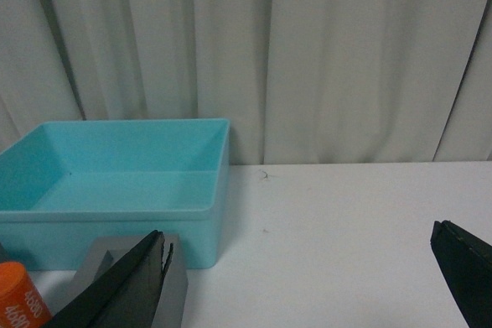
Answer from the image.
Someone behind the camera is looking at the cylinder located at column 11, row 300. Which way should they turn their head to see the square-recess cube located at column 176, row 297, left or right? Right
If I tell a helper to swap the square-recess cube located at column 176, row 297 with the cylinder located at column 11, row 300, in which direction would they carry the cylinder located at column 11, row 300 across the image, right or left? Right
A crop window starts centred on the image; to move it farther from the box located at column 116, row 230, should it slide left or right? Right
